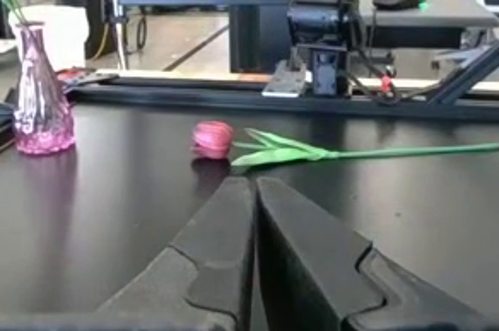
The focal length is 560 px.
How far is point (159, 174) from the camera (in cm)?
56.1
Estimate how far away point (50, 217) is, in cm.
48.6
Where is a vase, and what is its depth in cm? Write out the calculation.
Location: (41, 108)
Edge pixels: (44, 45), (44, 154)
Size in pixels = 154 - 45 = 109 px
Physical size ≈ 12.2 cm
Distance from the camera = focal length · physical size / size in pixels = 560 · 12.2 / 109 = 62.7 cm
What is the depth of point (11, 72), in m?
4.245
